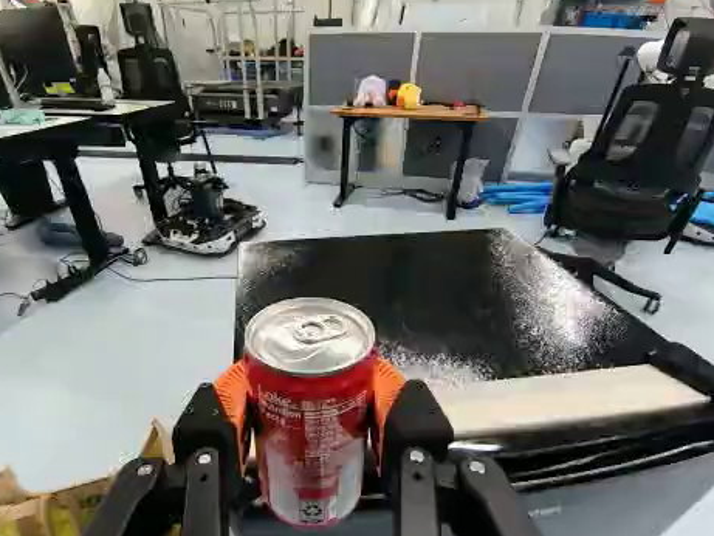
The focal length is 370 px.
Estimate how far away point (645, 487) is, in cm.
32.5
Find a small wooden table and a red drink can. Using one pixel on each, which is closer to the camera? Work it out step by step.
Small wooden table: pixel (411, 113), depth ≈ 242.9 cm
Red drink can: pixel (312, 439), depth ≈ 16.2 cm
Comparison: 16.2 < 242.9
Answer: red drink can
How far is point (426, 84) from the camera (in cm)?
279.7
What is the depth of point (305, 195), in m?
3.22
